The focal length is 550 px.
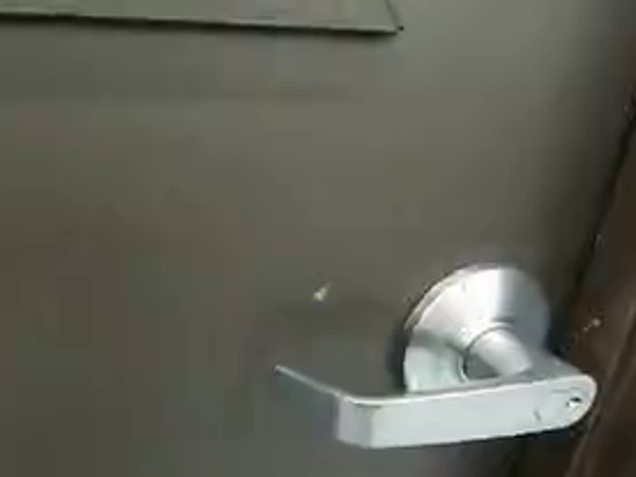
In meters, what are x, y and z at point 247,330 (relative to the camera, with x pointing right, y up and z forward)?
(-0.034, -0.044, 0.273)

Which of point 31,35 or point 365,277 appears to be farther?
point 365,277

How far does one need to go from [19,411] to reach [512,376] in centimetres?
22.7

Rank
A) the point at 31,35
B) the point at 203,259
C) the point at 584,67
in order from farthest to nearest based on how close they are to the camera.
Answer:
the point at 584,67 → the point at 203,259 → the point at 31,35

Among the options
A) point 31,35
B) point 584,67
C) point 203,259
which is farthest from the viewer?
point 584,67

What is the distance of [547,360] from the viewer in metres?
0.281

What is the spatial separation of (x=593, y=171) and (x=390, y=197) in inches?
4.42

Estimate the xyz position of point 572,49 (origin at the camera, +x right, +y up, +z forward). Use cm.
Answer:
(11.1, 8.0, 31.3)

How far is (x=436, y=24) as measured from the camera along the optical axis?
0.924ft

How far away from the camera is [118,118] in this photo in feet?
0.752

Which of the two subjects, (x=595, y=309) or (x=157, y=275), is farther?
(x=595, y=309)

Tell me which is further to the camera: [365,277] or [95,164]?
[365,277]

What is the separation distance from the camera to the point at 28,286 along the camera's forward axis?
22.3cm

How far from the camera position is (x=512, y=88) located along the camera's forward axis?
0.305 meters

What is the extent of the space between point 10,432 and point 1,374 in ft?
0.102

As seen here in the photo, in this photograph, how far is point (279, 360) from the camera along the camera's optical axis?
0.285 m

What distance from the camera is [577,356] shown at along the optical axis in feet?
1.135

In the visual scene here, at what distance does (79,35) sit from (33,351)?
0.130 meters

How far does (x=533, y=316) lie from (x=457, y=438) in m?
0.104

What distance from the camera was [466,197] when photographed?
1.012ft

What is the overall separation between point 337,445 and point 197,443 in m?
0.085

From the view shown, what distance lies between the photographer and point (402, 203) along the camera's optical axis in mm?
295

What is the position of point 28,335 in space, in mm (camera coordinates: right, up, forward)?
(-128, -40, 226)
